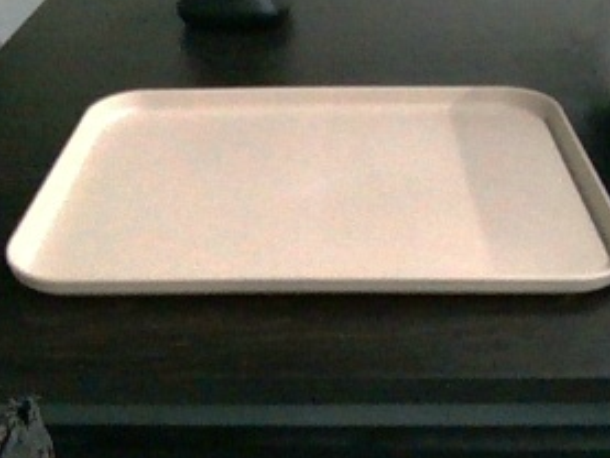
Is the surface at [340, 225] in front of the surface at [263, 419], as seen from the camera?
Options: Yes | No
No

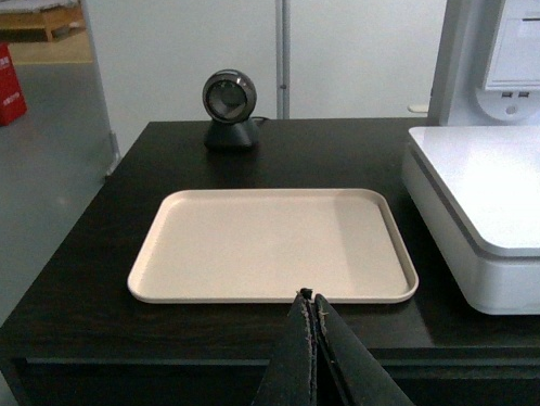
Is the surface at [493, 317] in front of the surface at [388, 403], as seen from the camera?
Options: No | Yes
No

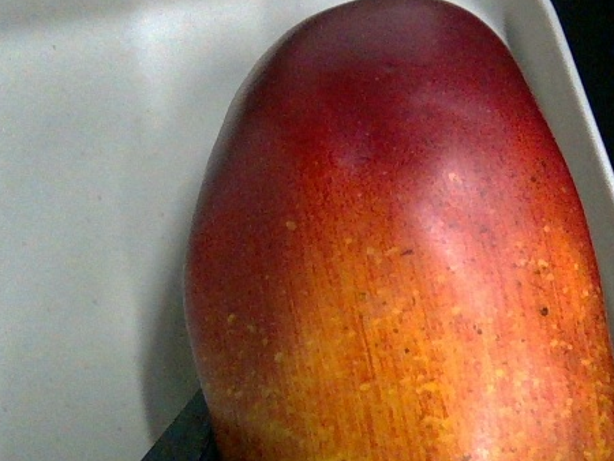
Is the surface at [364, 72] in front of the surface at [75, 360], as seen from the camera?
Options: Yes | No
Yes

